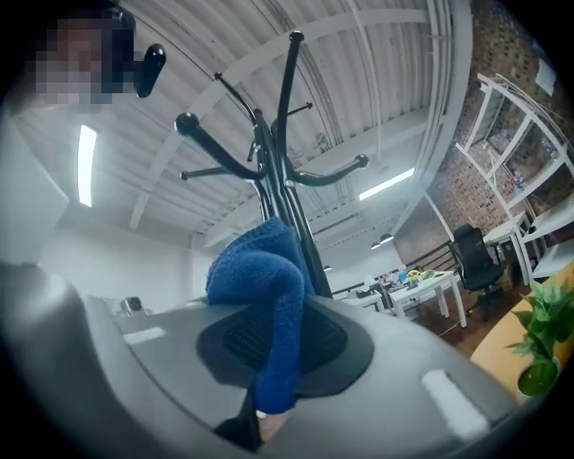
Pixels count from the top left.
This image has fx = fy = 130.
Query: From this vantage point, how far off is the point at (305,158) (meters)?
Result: 1.976 m.
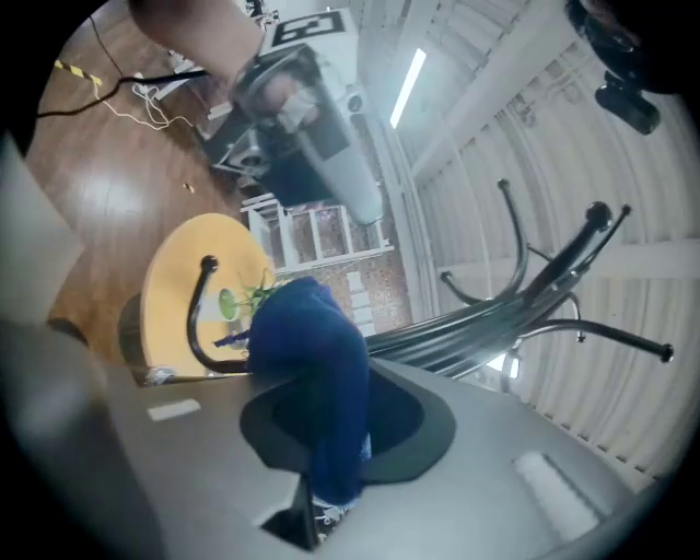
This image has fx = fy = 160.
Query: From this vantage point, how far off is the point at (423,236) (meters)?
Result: 2.388 m.
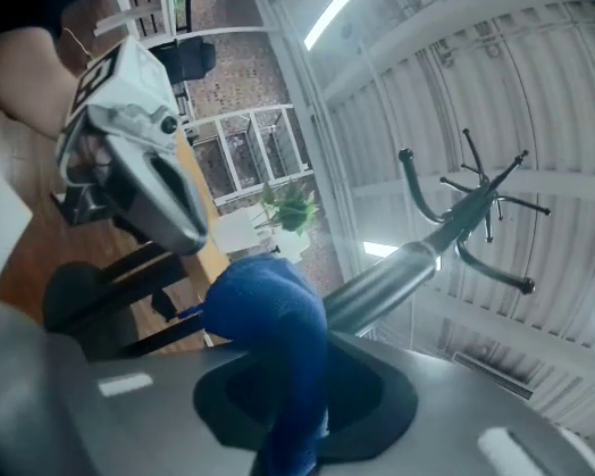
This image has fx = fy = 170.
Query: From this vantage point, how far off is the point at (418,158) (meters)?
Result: 1.723 m.
